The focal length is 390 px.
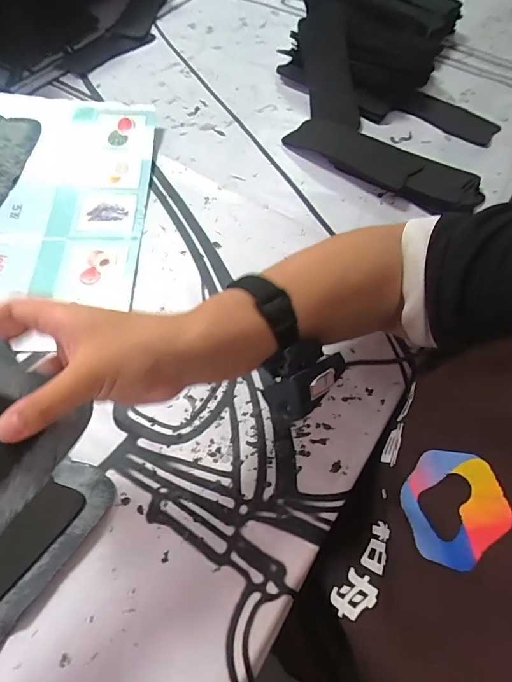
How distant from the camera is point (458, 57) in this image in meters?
0.710

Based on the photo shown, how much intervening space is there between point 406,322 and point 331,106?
1.470 feet

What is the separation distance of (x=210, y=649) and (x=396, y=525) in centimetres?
16.3

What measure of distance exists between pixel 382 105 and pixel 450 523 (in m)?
0.599

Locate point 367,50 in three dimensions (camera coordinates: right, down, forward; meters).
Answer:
(0.175, -0.459, 0.620)

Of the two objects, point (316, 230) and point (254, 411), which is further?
point (316, 230)

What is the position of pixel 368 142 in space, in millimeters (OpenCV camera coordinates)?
(158, -280, 554)

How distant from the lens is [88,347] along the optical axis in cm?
21.9

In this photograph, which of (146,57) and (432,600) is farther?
(146,57)

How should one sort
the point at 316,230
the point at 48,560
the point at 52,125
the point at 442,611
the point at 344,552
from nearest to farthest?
the point at 442,611
the point at 48,560
the point at 344,552
the point at 316,230
the point at 52,125

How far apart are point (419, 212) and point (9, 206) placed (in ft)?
1.721

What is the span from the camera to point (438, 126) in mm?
590

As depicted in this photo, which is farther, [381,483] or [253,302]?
[381,483]

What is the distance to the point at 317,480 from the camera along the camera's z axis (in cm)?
34.5

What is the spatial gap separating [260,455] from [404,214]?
358mm

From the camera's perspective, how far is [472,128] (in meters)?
0.592

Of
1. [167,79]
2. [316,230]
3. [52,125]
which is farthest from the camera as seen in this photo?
[167,79]

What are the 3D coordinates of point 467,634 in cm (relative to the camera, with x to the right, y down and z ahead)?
(11.3, 15.7, 21.0)

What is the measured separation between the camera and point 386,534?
303 millimetres

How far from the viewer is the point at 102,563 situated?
1.017 ft

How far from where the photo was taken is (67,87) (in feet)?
2.143

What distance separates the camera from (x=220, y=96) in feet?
2.154

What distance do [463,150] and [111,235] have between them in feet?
1.664
